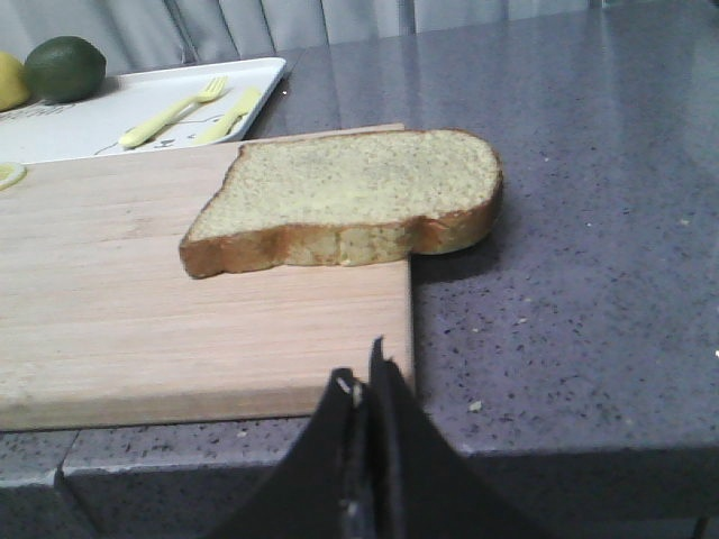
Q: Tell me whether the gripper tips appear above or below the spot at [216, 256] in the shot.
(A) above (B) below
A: B
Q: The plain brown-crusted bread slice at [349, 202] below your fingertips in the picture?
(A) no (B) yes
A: A
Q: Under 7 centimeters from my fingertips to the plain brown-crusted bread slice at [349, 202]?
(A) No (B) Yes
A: A
